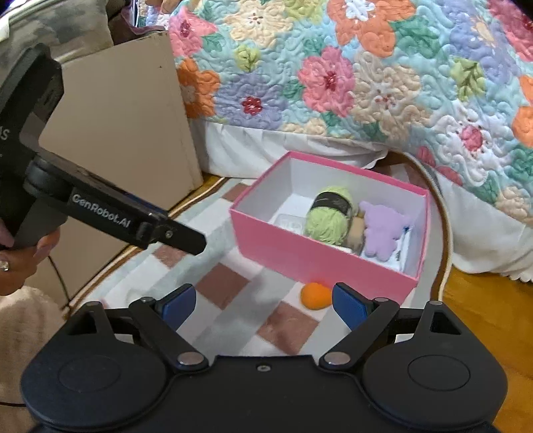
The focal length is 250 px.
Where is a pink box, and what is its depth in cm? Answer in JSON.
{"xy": [316, 260], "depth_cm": 32.6}
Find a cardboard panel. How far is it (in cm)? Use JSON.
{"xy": [127, 127], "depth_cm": 37.8}
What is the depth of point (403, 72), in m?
0.272
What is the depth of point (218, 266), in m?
0.427
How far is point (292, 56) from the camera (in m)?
0.435
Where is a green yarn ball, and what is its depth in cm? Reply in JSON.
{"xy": [330, 216], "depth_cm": 39.9}
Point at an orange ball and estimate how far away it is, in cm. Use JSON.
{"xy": [315, 295], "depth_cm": 33.9}
